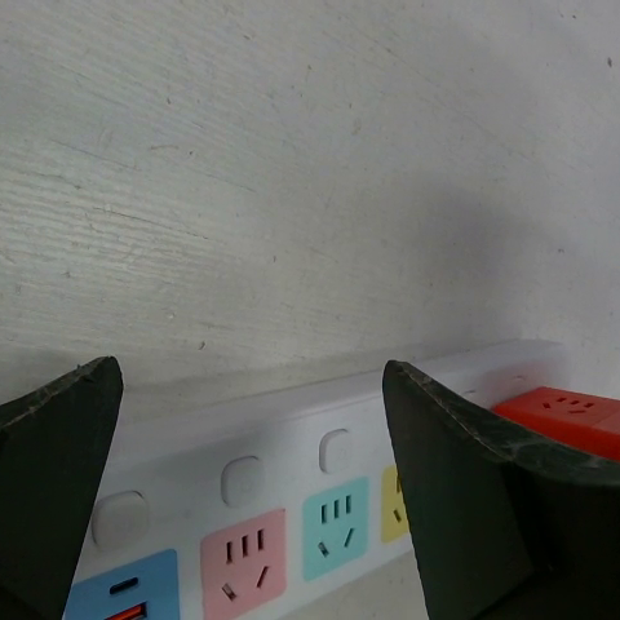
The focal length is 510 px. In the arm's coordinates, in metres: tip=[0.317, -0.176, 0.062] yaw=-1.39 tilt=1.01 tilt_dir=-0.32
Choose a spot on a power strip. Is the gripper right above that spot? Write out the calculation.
Power strip: at (242, 509)
Where the gripper would land: (180, 355)
Offset right in the image ≈ 0.006 m
Offset up in the image ≈ -0.048 m
Image right, in the arm's axes = (cos(yaw), sin(yaw)) = (cos(-1.39), sin(-1.39)) = (0.180, -0.984)
Image up, in the arm's axes = (-sin(yaw), cos(yaw)) = (0.984, 0.180)
Move = offset right · image right + offset up · image up = 0.006 · (0.180, -0.984) + (-0.048) · (0.984, 0.180) = (-0.046, -0.015) m
New position = tip + move = (0.317, -0.176) + (-0.046, -0.015) = (0.271, -0.191) m
Distance to move = √((-0.046)² + (-0.015)²) = 0.048 m
Lined up (within 0.02 m)? 0.048 ≥ 0.02, so no
